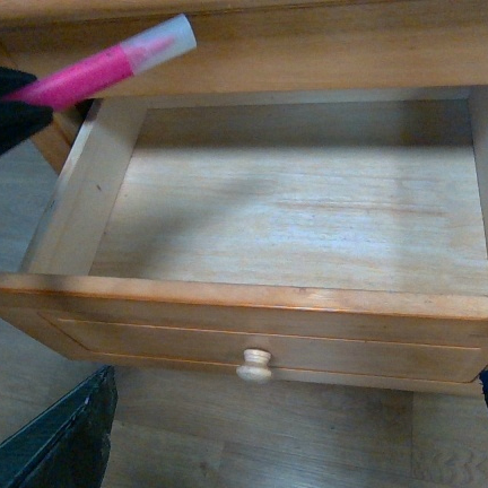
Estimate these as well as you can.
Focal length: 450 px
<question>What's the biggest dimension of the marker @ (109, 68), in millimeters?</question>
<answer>79 millimeters</answer>
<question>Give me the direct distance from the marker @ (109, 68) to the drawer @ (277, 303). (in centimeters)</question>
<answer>13.7 centimeters</answer>
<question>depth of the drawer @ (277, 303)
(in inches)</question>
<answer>9.4 inches</answer>
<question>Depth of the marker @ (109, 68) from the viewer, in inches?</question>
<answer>7.8 inches</answer>
